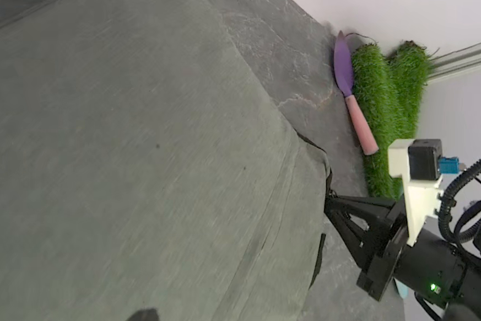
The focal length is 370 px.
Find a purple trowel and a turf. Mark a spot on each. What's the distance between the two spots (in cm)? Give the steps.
Purple trowel: pixel (340, 59), depth ≈ 66.5 cm
Turf: pixel (388, 79), depth ≈ 70.1 cm
Offset in the image plane ≈ 10.0 cm
Depth offset = 70.1 - 66.5 = 3.6 cm
Straight-line distance = √(offset in the image plane² + depth offset²) = √(10.0² + 3.6²) = 10.6 cm
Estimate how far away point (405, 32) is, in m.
0.725
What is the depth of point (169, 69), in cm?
33.0
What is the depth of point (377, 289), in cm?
33.4
